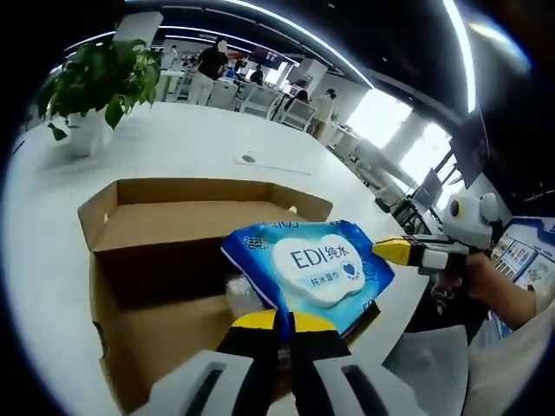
Given the blue wipes pack at (307, 269) and pixel (439, 210), return the one closer to the camera.
Answer: the blue wipes pack at (307, 269)
what is distance of the white counter at (173, 143) to the camera
Answer: about 0.399 meters
I want to know how far the box at (165, 259) is from the camera.
Answer: about 0.149 meters
Work out how far pixel (313, 305) is from the camera's viewpoint.
Answer: about 0.125 meters
How far into the scene is pixel (268, 141), counting from the camera?
Answer: about 0.690 meters
Which is the closer of the two, pixel (305, 93) or pixel (296, 214)?
Answer: pixel (296, 214)
How do pixel (151, 314) and pixel (292, 310) compare, which is closer to the camera?
Answer: pixel (292, 310)
Taking depth into account, what's the distance between pixel (151, 314) and the white counter at (173, 143)?
Answer: about 0.442 meters
